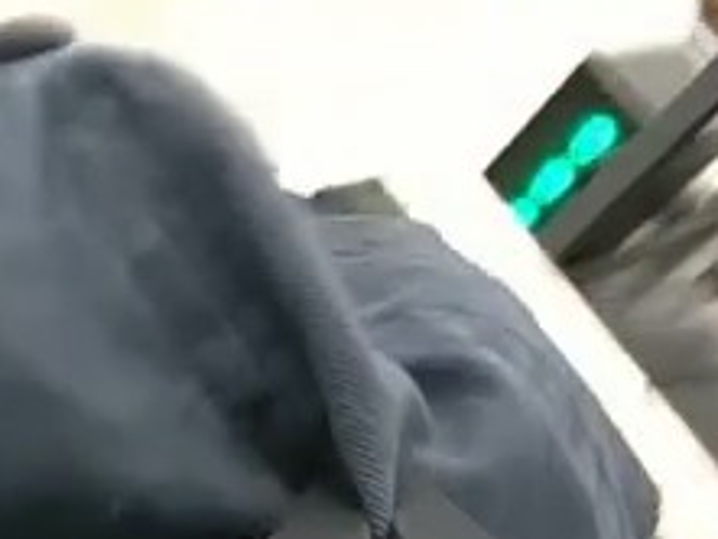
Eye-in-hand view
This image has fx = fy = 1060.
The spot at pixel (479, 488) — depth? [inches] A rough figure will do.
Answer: 4 inches
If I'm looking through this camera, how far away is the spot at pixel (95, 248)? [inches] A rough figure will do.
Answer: 4 inches
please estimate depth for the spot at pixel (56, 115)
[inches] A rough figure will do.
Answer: 5 inches
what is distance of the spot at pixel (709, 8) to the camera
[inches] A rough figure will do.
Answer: 62 inches
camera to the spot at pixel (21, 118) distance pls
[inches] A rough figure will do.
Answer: 5 inches
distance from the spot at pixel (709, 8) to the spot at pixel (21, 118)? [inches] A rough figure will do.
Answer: 63 inches
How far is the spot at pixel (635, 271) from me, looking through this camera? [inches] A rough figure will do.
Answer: 97 inches
